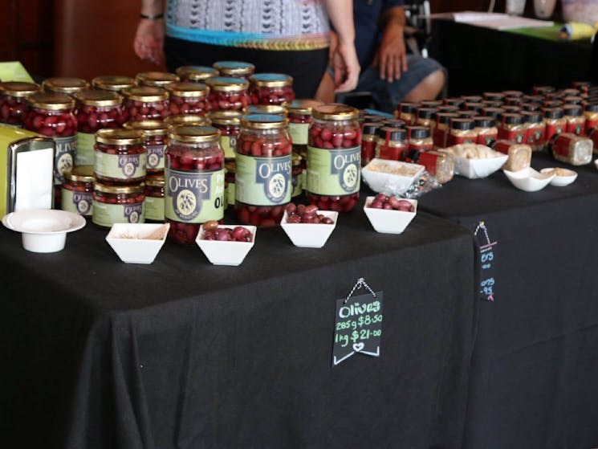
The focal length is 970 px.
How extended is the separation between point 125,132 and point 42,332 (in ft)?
1.14

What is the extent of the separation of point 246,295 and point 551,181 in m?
0.84

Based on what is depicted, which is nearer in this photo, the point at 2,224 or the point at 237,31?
the point at 2,224

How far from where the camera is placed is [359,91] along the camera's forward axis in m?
3.95

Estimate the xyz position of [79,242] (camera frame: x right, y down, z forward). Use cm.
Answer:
(-32, 3, 143)

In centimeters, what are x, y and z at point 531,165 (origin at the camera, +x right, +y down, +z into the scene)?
(50, -13, 208)

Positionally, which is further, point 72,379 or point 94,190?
point 94,190

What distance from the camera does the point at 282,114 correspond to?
1603 mm

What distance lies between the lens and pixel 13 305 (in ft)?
4.37

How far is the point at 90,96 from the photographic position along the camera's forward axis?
5.29ft

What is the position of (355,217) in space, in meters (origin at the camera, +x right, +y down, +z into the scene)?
(0.09, -0.01, 1.64)

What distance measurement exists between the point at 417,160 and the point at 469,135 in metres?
0.20

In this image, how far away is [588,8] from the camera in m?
4.11

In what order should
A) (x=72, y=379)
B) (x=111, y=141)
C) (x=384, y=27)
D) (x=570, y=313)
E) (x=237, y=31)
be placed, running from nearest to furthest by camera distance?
1. (x=72, y=379)
2. (x=111, y=141)
3. (x=570, y=313)
4. (x=237, y=31)
5. (x=384, y=27)

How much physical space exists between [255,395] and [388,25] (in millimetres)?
2650

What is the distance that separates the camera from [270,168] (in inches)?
58.9

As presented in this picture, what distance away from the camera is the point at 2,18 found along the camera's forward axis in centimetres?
411

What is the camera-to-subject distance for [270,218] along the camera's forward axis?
1.54 meters

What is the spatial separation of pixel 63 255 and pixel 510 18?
3.39 metres

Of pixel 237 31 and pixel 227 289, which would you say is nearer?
pixel 227 289

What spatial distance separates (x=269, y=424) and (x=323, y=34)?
1247 mm

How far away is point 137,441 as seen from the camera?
120cm

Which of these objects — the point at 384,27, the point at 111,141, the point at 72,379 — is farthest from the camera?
the point at 384,27
